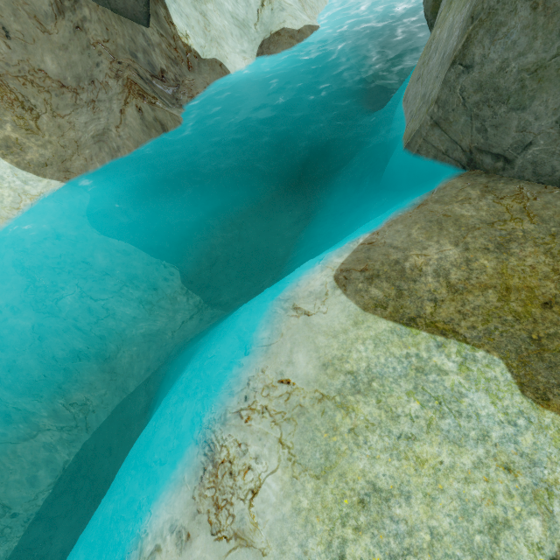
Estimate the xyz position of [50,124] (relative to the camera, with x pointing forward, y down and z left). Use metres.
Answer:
(12.83, -7.12, 10.52)

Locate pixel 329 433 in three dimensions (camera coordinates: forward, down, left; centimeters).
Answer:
(468, 257, -83)

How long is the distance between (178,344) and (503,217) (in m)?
11.4

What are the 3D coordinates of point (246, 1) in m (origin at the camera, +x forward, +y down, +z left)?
(16.23, -16.16, 1.95)

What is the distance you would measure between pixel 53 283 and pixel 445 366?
13755mm

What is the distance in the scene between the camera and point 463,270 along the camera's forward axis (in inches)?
229

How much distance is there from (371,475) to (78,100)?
1782cm

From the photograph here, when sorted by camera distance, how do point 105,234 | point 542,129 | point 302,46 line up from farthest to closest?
point 302,46 > point 105,234 > point 542,129

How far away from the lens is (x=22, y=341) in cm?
1058

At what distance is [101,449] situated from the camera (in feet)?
38.3

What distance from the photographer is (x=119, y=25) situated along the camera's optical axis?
1292 centimetres

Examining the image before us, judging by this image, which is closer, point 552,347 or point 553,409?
point 553,409

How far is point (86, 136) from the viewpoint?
12.8 meters

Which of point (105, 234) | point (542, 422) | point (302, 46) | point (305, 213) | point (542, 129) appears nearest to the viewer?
point (542, 422)

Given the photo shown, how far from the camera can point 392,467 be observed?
4.23 m

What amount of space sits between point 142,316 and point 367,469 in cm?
1116

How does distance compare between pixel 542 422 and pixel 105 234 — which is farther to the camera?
pixel 105 234

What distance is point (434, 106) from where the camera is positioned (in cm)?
739

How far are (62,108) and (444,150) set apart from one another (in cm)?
1610

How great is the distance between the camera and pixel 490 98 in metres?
6.32

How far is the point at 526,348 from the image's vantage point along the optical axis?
477 cm

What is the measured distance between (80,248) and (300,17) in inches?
702
